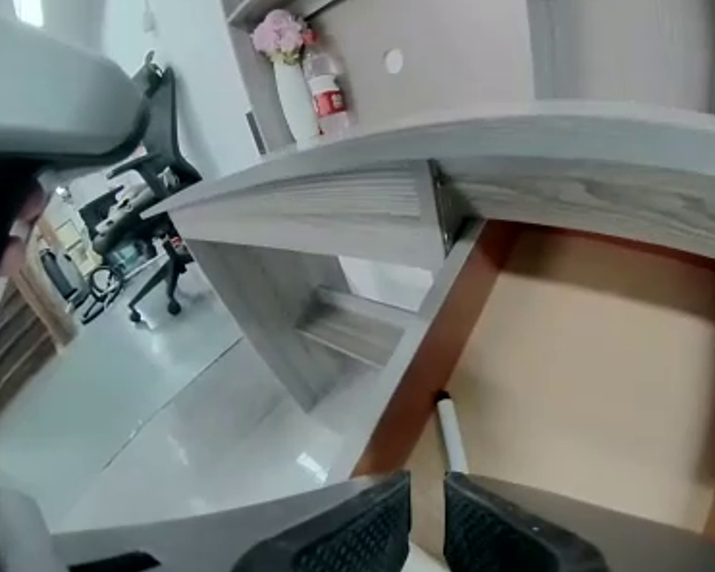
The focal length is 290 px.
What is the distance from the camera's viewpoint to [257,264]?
0.739m

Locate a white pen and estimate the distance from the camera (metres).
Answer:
(448, 432), 0.144 metres

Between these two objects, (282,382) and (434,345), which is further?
(282,382)

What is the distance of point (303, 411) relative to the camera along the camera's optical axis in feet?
3.042

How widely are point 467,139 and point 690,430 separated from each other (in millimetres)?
179

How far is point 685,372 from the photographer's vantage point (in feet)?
0.298

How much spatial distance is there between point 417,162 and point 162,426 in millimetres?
970

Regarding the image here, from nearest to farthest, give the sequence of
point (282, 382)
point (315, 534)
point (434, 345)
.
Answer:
point (315, 534)
point (434, 345)
point (282, 382)

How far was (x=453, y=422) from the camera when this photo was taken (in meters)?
0.146

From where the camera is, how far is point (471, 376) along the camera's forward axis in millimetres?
162

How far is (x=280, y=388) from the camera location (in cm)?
98.6

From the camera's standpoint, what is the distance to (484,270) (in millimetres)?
170

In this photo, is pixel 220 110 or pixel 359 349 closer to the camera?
pixel 359 349

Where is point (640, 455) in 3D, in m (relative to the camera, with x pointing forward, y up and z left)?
(0.087, -0.084, -0.141)

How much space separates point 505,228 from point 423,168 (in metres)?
0.079

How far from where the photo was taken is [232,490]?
29.04 inches

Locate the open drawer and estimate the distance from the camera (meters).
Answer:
(623, 366), 0.115 meters

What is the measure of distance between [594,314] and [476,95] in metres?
0.466

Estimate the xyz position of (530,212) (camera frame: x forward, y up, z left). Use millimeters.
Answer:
(131, 40, -86)
